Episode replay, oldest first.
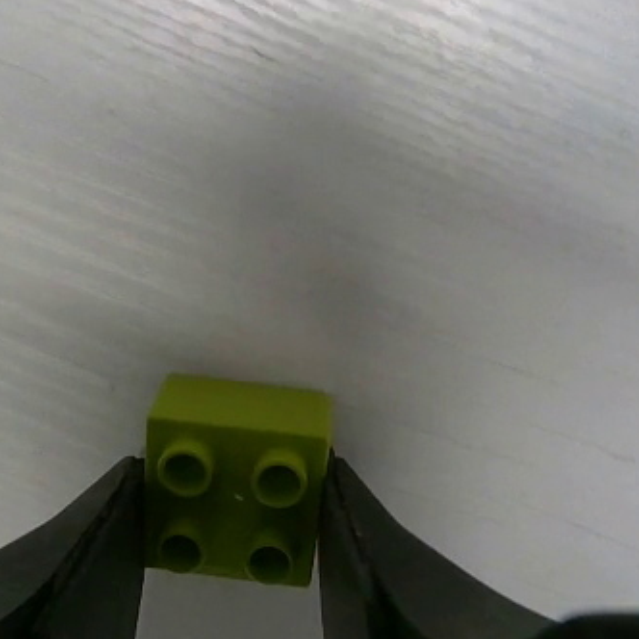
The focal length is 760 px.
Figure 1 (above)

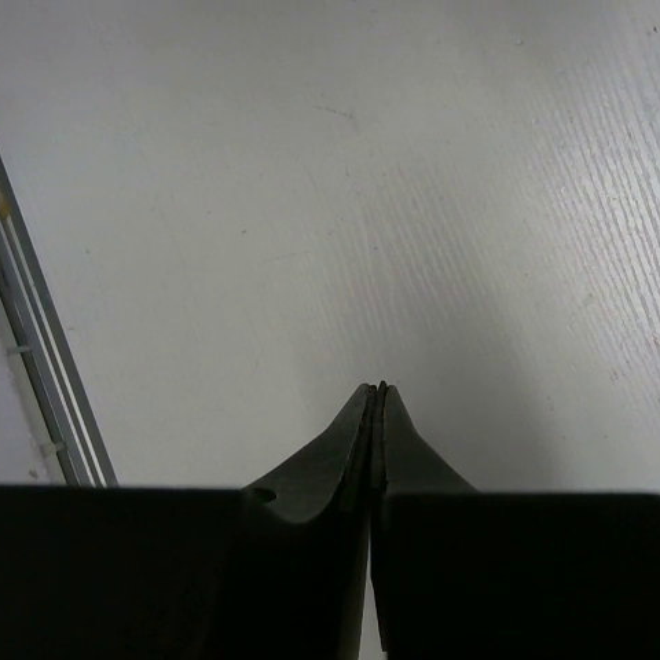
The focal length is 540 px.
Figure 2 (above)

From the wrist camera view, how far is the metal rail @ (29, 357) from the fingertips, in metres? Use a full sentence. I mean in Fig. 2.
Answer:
The straight-line distance between the gripper tips and the metal rail @ (29, 357) is 0.280 metres.
